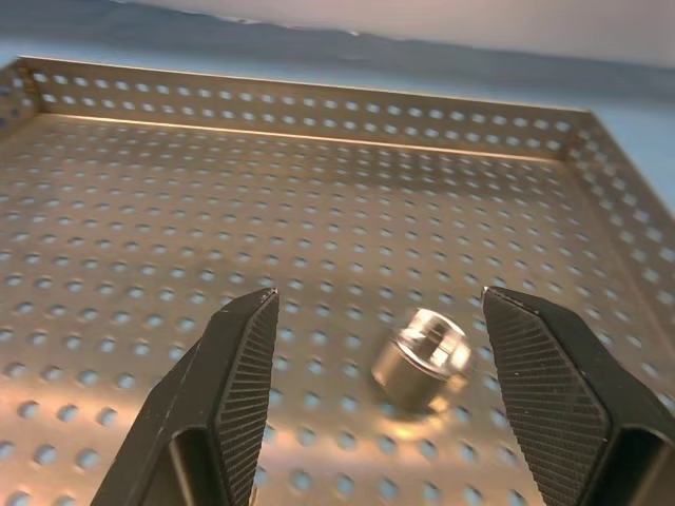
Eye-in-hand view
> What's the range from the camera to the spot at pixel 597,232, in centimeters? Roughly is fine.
27
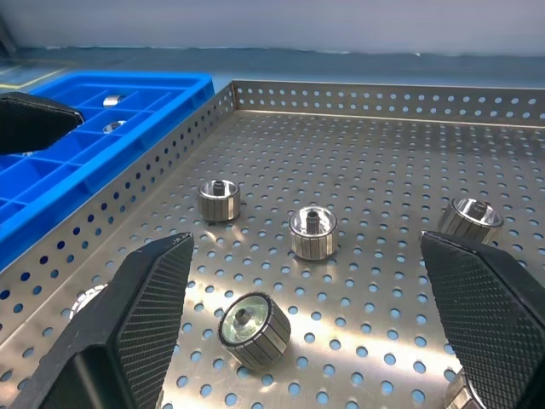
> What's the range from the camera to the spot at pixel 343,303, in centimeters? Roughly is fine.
23
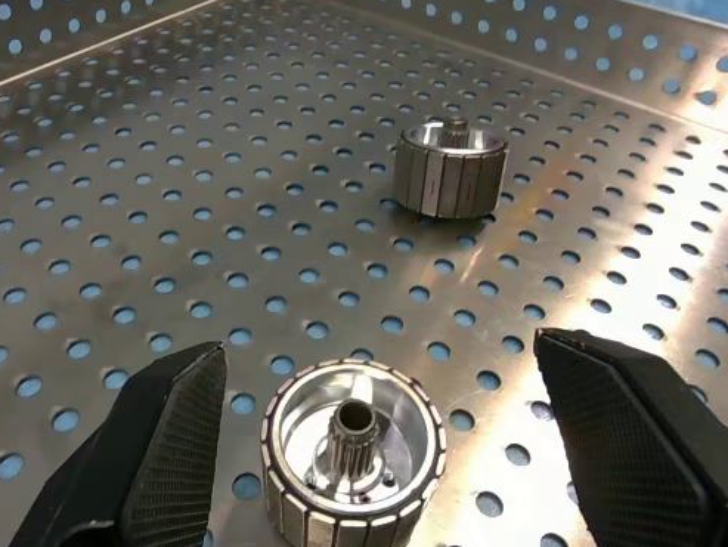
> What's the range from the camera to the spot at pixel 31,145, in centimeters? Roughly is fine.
28
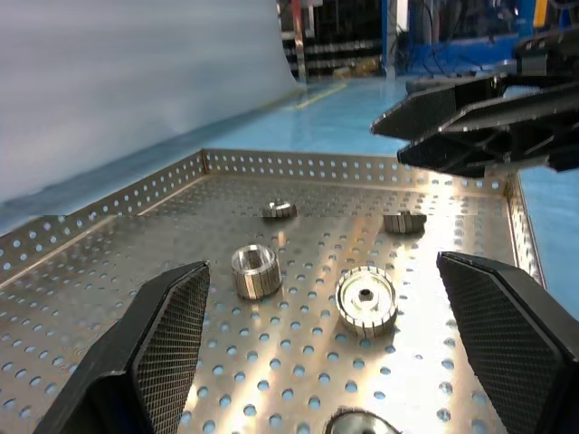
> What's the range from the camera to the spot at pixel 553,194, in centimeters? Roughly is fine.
35
